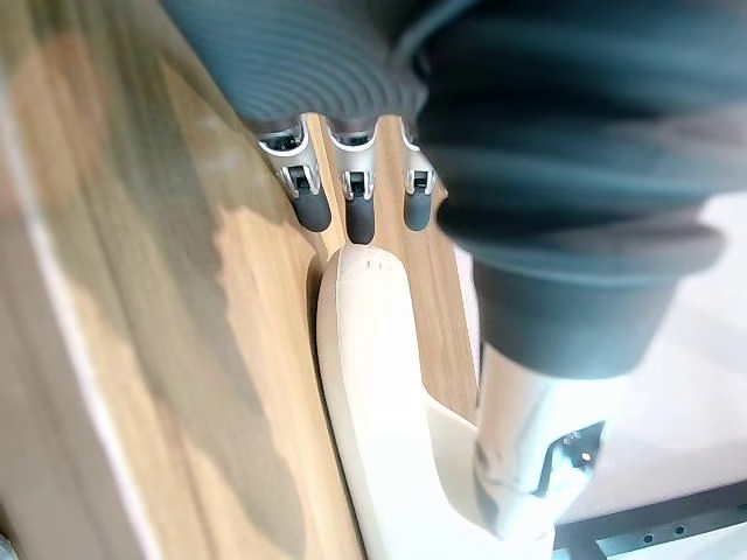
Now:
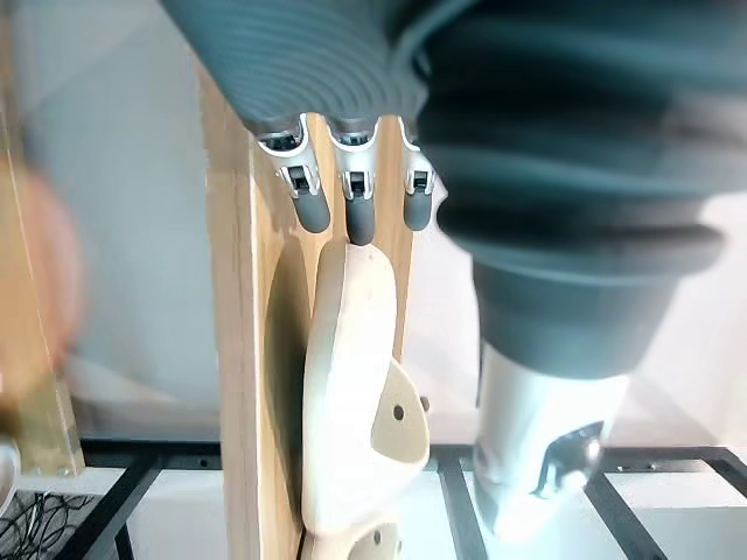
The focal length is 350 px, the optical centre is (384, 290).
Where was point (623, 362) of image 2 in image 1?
on the gripper
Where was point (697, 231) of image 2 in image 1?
on the gripper
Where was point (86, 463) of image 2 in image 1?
out of view
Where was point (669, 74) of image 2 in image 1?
on the gripper
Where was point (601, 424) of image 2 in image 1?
on the gripper
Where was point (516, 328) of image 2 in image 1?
on the gripper
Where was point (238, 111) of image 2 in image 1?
on the gripper
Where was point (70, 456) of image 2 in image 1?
out of view
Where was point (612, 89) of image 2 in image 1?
on the gripper
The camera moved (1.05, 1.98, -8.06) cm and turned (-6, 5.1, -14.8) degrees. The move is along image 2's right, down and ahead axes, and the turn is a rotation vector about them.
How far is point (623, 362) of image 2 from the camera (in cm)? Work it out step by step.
In image 1: it moves with the camera, so can't triangulate
Estimated depth ≈ 6.3 cm
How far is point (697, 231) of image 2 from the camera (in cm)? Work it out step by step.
In image 1: it moves with the camera, so can't triangulate
Estimated depth ≈ 5.2 cm
